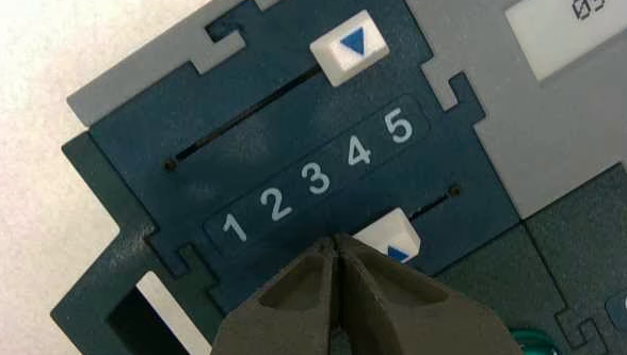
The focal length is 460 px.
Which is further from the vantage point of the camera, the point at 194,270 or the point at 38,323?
the point at 38,323

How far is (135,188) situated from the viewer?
0.461 ft

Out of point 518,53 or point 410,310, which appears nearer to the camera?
point 410,310

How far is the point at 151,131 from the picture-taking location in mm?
137

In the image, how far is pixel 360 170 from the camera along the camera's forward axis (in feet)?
0.476

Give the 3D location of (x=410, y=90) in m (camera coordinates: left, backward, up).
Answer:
(-0.029, -0.141, 0.027)

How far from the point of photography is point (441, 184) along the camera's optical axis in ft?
0.487

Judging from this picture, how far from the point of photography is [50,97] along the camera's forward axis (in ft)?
0.710

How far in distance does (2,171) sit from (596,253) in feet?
0.849

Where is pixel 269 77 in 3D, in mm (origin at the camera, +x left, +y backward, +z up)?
(13, -137, 30)

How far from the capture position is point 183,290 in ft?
0.490

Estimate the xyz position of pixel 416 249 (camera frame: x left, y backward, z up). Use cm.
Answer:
(-3.3, -14.7, -2.3)

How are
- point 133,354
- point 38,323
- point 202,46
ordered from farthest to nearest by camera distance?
point 38,323
point 133,354
point 202,46

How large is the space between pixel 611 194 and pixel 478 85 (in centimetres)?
6.0

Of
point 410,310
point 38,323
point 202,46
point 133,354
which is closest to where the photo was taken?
point 410,310

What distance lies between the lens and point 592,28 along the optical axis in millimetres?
143

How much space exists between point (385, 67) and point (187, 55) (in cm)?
5.9

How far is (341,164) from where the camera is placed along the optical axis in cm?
14.4

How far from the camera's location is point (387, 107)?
0.465 ft

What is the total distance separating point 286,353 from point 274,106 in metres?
0.082

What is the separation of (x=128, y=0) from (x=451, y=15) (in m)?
0.149

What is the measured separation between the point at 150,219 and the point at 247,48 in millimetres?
60

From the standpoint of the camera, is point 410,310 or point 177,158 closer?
point 410,310
